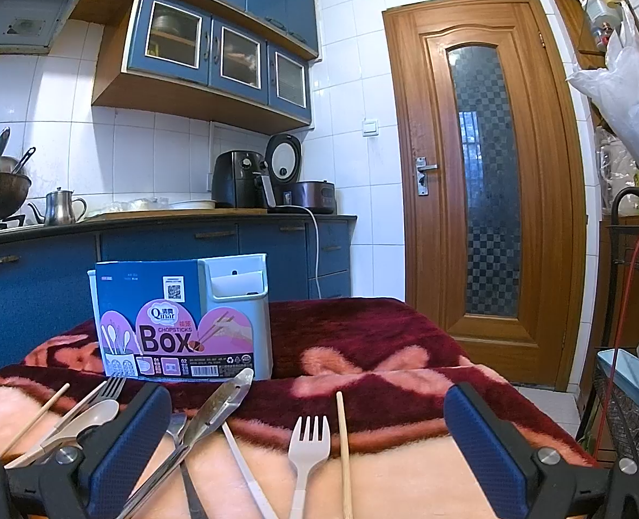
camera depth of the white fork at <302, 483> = 14.8 centimetres
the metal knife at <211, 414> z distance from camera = 20.8 centimetres
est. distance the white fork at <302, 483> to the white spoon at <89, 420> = 17.3 centimetres
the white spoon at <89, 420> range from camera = 18.7 centimetres
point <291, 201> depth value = 154.7 centimetres
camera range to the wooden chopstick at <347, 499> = 13.4 centimetres
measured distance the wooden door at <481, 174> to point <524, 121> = 33.8 centimetres
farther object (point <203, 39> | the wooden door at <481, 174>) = the wooden door at <481, 174>
